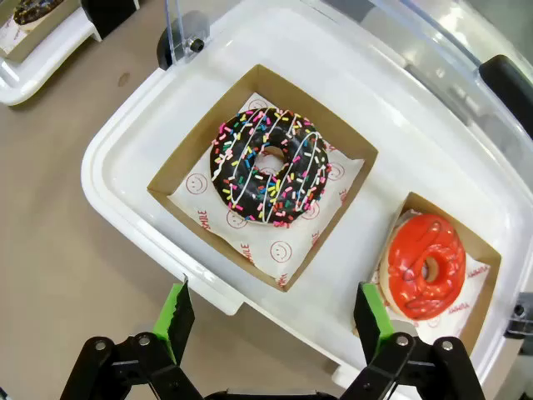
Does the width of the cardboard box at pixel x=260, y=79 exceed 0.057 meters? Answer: yep
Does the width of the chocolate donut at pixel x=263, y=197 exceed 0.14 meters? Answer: nope
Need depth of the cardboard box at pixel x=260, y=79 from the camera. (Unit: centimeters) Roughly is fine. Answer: Close to 24 centimeters.
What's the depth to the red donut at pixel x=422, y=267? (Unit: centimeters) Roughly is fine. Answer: It's about 23 centimeters away.
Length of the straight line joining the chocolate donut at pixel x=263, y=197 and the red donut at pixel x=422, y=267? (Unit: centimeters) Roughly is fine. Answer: I'd say 15 centimeters.
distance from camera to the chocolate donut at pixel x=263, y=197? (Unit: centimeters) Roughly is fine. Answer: 22 centimeters or so.
